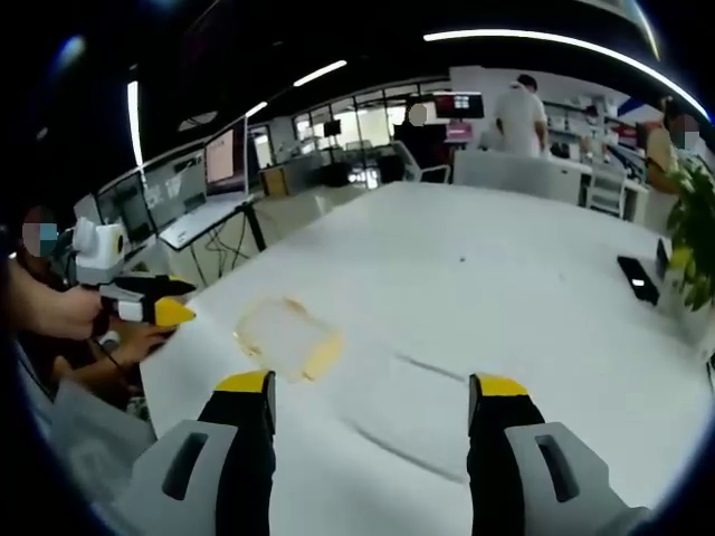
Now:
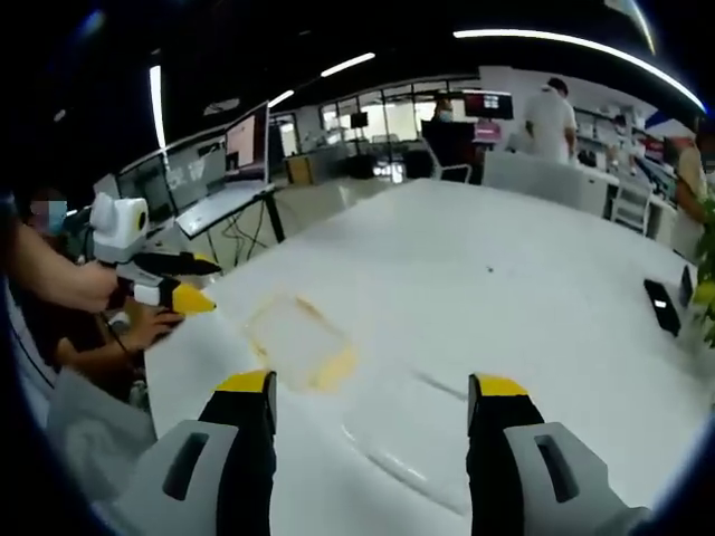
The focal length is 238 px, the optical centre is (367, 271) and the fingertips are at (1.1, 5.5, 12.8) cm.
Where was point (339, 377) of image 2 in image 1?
[330, 366]
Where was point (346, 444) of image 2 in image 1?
[341, 425]
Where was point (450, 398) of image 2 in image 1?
[436, 375]
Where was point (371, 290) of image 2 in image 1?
[353, 287]
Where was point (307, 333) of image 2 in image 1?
[296, 329]
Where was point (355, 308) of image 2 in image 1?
[340, 304]
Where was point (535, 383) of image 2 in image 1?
[518, 365]
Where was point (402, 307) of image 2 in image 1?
[384, 300]
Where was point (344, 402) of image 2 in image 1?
[336, 388]
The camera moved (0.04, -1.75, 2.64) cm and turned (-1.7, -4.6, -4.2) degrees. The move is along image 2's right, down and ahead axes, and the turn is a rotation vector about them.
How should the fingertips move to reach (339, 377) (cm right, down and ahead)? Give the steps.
In image 1: (330, 366)
Lens distortion: too large to triangulate
Depth ≈ 25.9 cm
Right of the camera ≈ -3.3 cm
Down from the camera ≈ 12.5 cm
From the fingertips = (right, down, depth) - fingertips = (-3.3, 12.5, 25.9) - (1.1, 5.5, 12.8) = (-4.4, 7.0, 13.1) cm
Between the fingers? no
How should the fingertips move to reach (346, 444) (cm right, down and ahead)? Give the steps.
In image 1: (341, 425)
Lens distortion: too large to triangulate
Depth ≈ 18.8 cm
Right of the camera ≈ -2.1 cm
Down from the camera ≈ 17.1 cm
From the fingertips = (right, down, depth) - fingertips = (-2.1, 17.1, 18.8) - (1.1, 5.5, 12.8) = (-3.2, 11.6, 6.0) cm
Between the fingers? no
